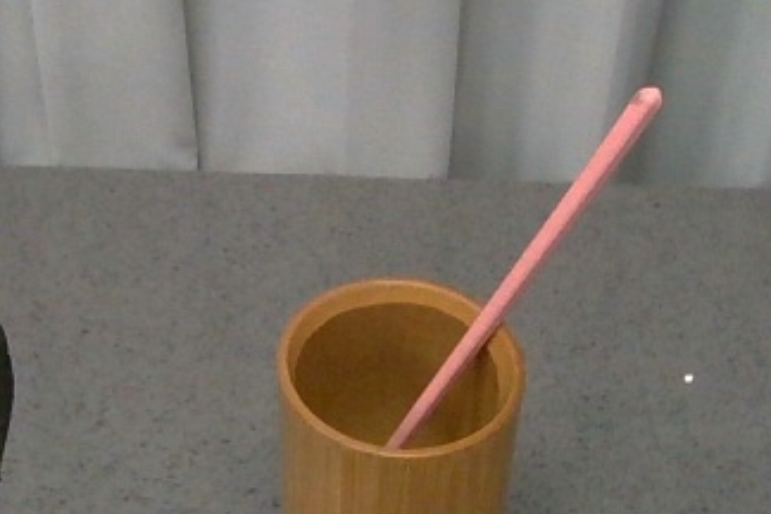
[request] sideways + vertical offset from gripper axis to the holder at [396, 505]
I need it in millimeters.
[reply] Right: 20mm and down: 171mm.
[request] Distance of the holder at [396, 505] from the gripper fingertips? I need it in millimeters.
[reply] 208mm.
